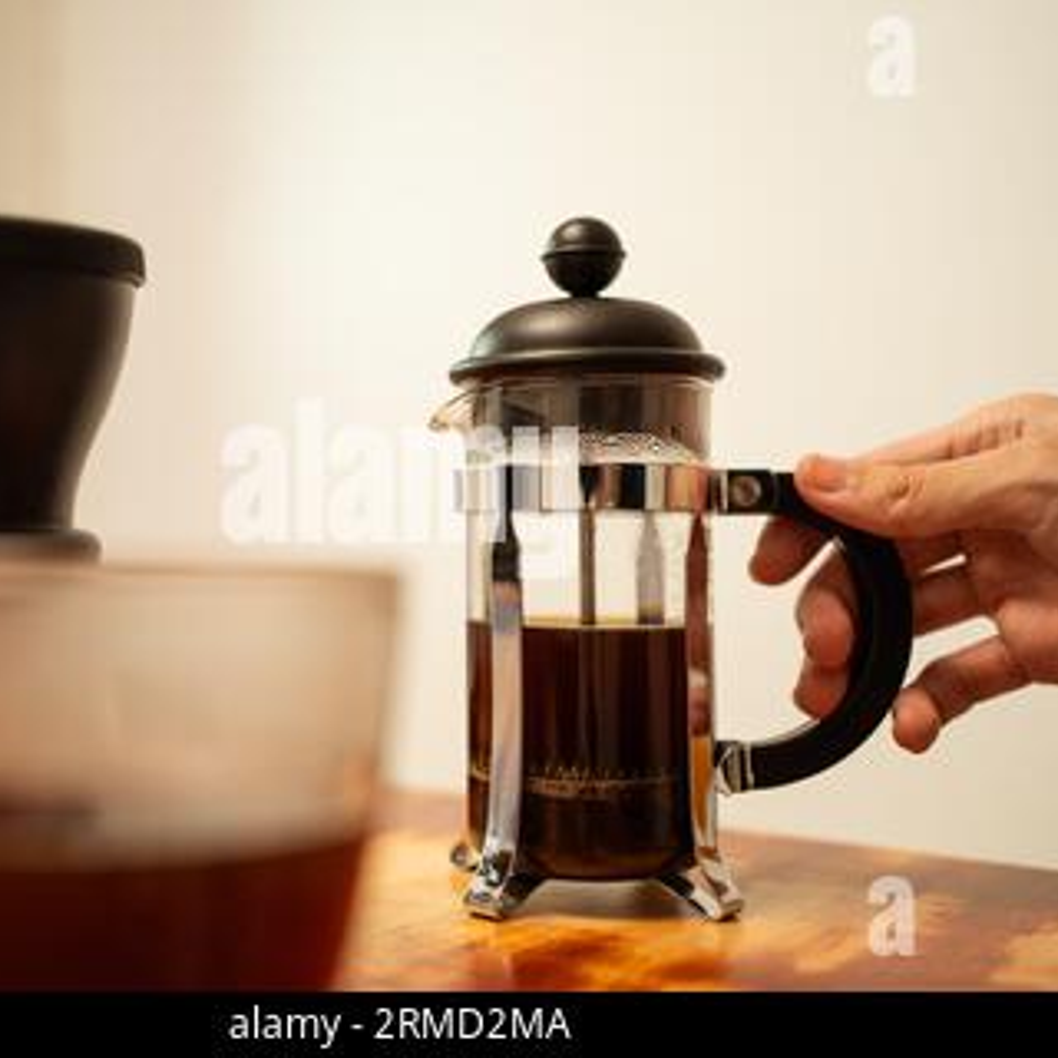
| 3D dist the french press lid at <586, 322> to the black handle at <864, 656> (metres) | 0.12 |
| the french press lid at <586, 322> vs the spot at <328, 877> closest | spot at <328, 877> |
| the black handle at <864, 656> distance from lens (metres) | 0.55 |
